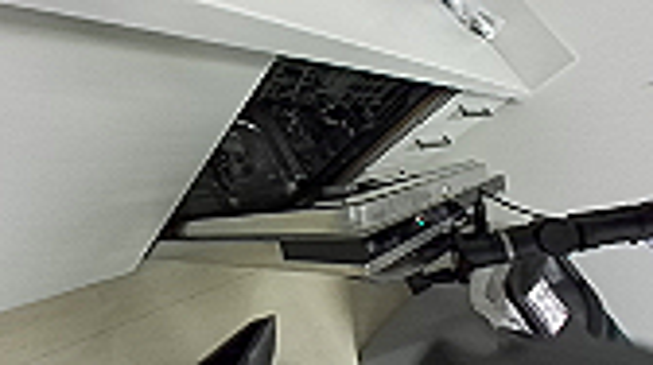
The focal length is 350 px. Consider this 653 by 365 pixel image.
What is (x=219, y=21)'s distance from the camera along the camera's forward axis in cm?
31.8

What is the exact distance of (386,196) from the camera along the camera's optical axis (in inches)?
19.54

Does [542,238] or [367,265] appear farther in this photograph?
[542,238]

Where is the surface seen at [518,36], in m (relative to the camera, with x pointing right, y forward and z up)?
(0.698, 1.278, 0.528)

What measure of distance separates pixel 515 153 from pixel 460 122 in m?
0.31

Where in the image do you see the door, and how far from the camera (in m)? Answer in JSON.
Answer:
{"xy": [355, 203], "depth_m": 0.463}

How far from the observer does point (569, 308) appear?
109.3cm

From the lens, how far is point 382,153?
1.08 m

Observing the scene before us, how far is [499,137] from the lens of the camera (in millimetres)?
1385

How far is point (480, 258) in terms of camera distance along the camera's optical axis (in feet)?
2.05

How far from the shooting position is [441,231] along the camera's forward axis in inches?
24.39

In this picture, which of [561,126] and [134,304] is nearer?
[134,304]

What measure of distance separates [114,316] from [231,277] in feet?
1.18

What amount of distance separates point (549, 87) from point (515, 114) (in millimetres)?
141

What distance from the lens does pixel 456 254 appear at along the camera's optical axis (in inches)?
25.18

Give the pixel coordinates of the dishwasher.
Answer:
[301,145]

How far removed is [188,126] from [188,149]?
0.217 feet

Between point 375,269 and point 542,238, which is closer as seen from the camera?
point 375,269

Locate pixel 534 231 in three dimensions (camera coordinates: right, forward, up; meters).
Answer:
(0.376, 0.636, -0.088)
